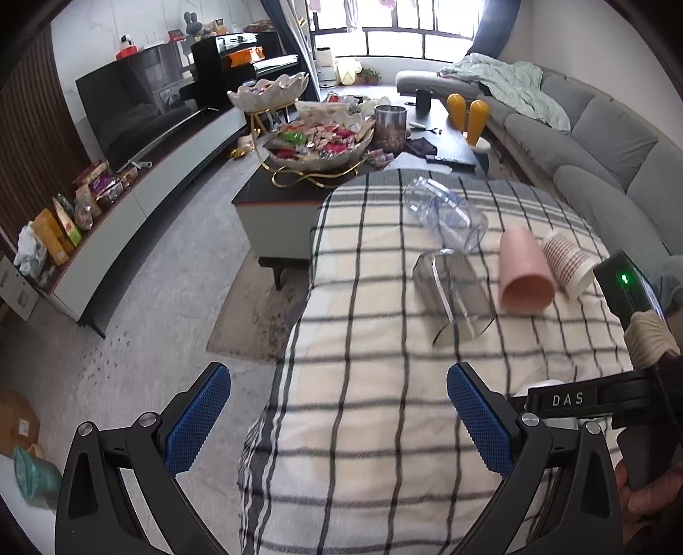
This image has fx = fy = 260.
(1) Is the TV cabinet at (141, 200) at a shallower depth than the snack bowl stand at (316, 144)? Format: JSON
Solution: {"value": false}
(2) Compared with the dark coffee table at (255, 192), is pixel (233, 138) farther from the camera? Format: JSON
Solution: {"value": true}
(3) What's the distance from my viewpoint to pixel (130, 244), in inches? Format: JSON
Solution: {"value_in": 40}
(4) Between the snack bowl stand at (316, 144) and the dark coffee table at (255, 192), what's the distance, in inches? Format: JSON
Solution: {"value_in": 8}
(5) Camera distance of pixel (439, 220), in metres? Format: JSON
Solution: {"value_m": 0.31}
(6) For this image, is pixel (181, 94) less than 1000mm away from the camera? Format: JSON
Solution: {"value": false}
